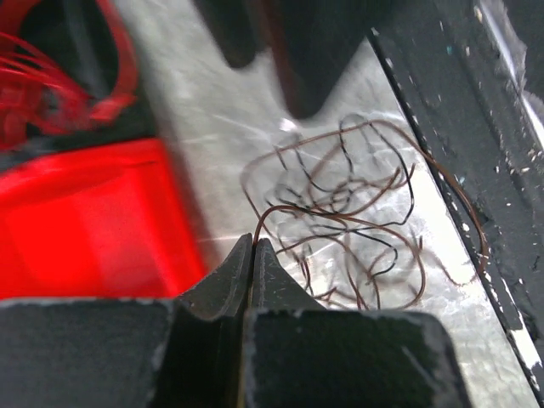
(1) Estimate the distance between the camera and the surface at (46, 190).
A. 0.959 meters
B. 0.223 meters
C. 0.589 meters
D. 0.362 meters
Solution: B. 0.223 meters
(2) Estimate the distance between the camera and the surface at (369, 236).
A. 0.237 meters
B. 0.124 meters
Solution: A. 0.237 meters
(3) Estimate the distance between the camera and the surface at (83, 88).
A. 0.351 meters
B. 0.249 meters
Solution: B. 0.249 meters
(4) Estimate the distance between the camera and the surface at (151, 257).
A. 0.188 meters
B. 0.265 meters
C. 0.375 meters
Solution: B. 0.265 meters
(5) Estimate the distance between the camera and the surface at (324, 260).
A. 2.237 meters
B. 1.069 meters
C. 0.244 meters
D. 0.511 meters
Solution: C. 0.244 meters
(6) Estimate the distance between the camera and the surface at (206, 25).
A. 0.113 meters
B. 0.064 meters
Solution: A. 0.113 meters
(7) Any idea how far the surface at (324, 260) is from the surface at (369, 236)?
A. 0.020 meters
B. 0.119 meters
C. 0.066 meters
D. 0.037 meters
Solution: D. 0.037 meters
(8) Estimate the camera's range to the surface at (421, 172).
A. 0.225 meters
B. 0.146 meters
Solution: A. 0.225 meters
